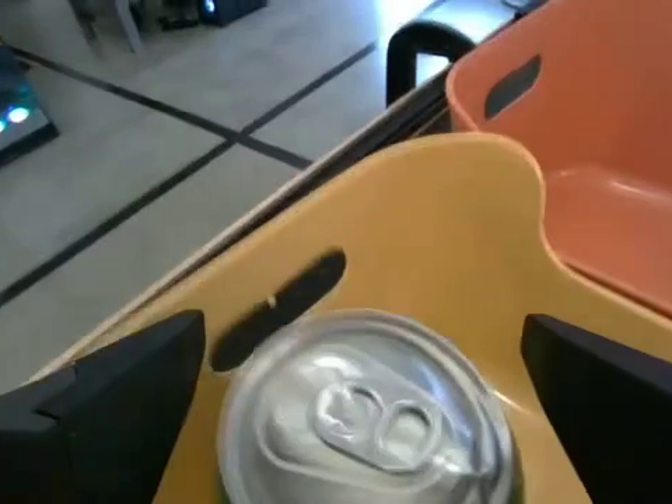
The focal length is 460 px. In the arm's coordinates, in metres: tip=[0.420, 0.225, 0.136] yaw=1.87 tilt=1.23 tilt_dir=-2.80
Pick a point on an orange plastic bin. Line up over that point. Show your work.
Orange plastic bin: pixel (620, 83)
Spot straight below the gripper: (366, 334)
Gap right in the picture ≈ 0.169 m
Gap up in the picture ≈ 0.208 m
Picture right, in the arm's axes = (cos(yaw), sin(yaw)) = (cos(1.87), sin(1.87)) = (-0.295, 0.956)
Picture up, in the arm's axes = (-sin(yaw), cos(yaw)) = (-0.956, -0.295)
Move = gap right × picture right + gap up × picture up = 0.169 × (-0.295, 0.956) + 0.208 × (-0.956, -0.295) = (-0.249, 0.100) m
Goal = tip + move = (0.420, 0.225) + (-0.249, 0.100) = (0.171, 0.325) m
Distance to move = √((-0.249)² + 0.100²) = 0.268 m
Lined up to begin with (within 0.02 m)? 0.268 ≥ 0.02, so no
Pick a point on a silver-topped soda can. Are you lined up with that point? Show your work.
Silver-topped soda can: pixel (318, 392)
Spot straight below the gripper: (366, 334)
Gap right in the picture ≈ -0.011 m
Gap up in the picture ≈ -0.018 m
Picture right, in the arm's axes = (cos(yaw), sin(yaw)) = (cos(1.87), sin(1.87)) = (-0.295, 0.956)
Picture up, in the arm's axes = (-sin(yaw), cos(yaw)) = (-0.956, -0.295)
Move = gap right × picture right + gap up × picture up = -0.011 × (-0.295, 0.956) + (-0.018) × (-0.956, -0.295) = (0.020, -0.005) m
Goal = tip + move = (0.420, 0.225) + (0.020, -0.005) = (0.440, 0.220) m
Distance to move = √(0.020² + (-0.005)²) = 0.021 m
Lined up (within 0.02 m)? 0.021 ≥ 0.02, so no
